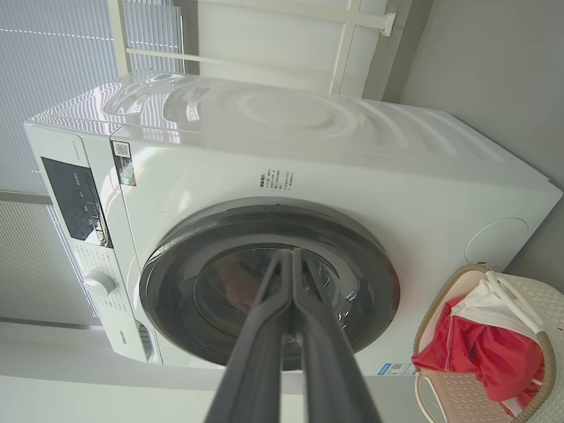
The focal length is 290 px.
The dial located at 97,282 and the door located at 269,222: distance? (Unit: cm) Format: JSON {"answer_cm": 35.1}
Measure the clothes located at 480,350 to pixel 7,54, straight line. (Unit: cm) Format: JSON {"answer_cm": 180.6}
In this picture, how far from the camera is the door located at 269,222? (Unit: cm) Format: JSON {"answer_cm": 39.5}
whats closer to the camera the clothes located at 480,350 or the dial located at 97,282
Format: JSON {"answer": "clothes"}
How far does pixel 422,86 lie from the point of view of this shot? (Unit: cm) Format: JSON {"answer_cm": 96.2}
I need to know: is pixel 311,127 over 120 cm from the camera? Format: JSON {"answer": false}
